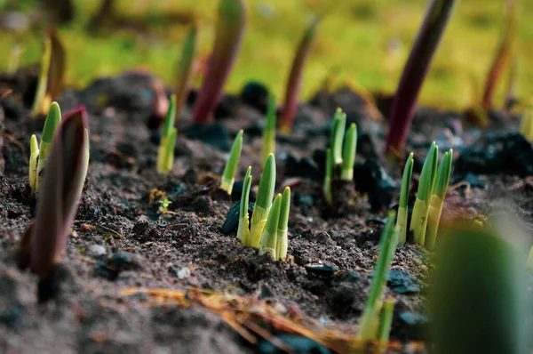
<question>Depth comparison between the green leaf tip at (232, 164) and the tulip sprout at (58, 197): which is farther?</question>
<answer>The green leaf tip</answer>
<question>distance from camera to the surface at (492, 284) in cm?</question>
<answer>37.9 centimeters</answer>
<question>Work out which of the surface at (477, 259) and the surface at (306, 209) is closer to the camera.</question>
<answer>The surface at (477, 259)</answer>
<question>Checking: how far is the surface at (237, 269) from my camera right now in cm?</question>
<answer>48.8 centimeters</answer>
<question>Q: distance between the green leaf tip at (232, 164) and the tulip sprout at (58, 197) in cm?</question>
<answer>16.7 centimeters</answer>
